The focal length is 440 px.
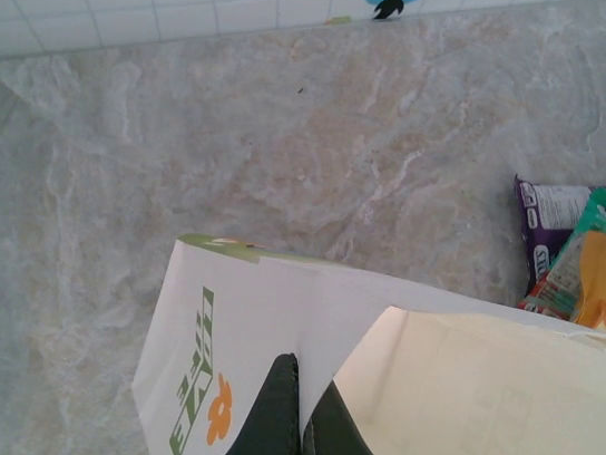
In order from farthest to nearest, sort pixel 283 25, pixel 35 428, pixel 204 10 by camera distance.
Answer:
pixel 283 25
pixel 204 10
pixel 35 428

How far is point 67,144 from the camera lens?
1.590 ft

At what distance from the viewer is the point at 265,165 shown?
49.4cm

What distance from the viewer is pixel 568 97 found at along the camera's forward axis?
0.558m

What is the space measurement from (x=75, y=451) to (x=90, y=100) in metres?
0.373

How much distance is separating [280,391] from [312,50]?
54.2 cm

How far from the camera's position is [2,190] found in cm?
46.1

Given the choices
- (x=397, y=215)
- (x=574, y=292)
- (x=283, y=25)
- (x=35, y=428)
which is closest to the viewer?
(x=35, y=428)

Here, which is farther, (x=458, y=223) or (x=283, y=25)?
(x=283, y=25)

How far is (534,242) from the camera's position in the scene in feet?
1.544

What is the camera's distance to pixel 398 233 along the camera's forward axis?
47.8 centimetres

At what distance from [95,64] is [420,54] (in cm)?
40.8

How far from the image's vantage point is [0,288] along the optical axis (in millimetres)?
427

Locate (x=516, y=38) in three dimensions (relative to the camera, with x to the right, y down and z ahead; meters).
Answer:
(0.285, -0.252, 0.585)

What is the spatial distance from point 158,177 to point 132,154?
1.71 inches

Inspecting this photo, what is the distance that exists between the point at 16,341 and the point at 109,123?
0.252 metres

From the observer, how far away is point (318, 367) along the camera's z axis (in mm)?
82

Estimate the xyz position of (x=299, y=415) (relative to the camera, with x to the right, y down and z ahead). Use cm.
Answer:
(-0.1, 3.0, 7.0)

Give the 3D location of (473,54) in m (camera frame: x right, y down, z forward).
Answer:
(0.223, -0.226, 0.571)

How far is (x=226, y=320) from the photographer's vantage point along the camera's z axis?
0.149 meters

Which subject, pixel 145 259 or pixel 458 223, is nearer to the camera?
pixel 145 259

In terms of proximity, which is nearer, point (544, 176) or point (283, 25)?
point (544, 176)

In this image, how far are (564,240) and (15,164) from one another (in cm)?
60.2
